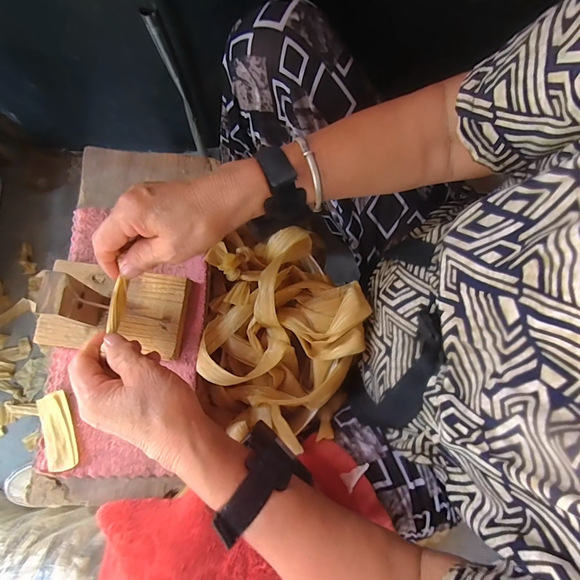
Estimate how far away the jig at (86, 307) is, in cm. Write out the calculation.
Edge pixels: (35, 300), (184, 320)
Physical span ~ 13.9 cm
Span in pixels = sqrt((184 - 35)**2 + (320 - 300)**2) = 150 px
Focal length ~ 360 px
Distance from the camera = focal length * physical span / span in pixels = 360 * 13.9 / 150 = 33.4 cm
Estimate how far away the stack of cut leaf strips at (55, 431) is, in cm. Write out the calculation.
Edge pixels: (51, 392), (65, 471)
Physical span ~ 8.1 cm
Span in pixels = sqrt((65 - 51)**2 + (471 - 392)**2) = 80 px
Distance from the camera = focal length * physical span / span in pixels = 360 * 8.1 / 80 = 36.5 cm
